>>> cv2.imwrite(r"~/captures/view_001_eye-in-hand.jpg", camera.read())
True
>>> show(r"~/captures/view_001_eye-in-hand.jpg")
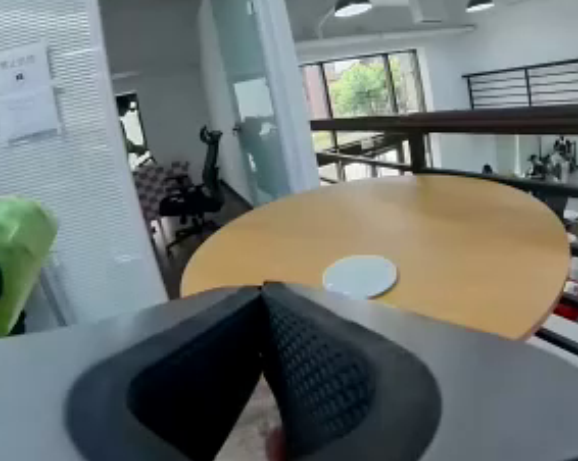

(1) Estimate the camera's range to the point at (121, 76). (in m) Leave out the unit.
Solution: 3.51
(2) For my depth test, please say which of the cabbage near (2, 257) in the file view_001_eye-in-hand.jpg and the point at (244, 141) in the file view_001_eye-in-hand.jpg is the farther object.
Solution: point at (244, 141) in the file view_001_eye-in-hand.jpg
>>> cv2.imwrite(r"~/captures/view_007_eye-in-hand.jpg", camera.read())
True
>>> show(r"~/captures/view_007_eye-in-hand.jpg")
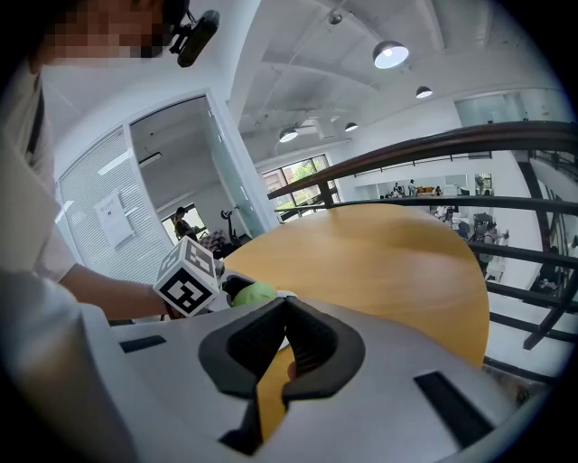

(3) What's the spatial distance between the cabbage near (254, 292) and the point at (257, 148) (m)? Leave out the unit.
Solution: 4.68
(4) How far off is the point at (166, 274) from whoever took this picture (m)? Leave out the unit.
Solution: 0.12
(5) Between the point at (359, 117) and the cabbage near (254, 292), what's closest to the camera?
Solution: cabbage near (254, 292)
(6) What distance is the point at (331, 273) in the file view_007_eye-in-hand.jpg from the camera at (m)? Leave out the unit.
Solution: 0.31
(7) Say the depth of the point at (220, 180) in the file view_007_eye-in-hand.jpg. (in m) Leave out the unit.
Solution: 3.64
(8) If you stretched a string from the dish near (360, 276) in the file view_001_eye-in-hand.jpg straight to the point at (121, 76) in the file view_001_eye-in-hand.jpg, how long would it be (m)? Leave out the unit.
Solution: 4.33
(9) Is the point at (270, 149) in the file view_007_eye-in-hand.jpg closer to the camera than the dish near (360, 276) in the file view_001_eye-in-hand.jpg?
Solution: Nope.
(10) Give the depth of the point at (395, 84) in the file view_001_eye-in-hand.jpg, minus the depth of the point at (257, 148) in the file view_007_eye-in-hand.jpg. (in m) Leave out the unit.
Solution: 2.00
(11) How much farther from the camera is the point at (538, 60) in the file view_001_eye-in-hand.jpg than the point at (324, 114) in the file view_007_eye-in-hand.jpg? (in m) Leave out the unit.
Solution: 1.03
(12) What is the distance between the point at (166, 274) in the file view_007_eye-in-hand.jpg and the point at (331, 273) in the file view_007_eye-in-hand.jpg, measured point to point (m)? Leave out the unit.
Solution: 0.32
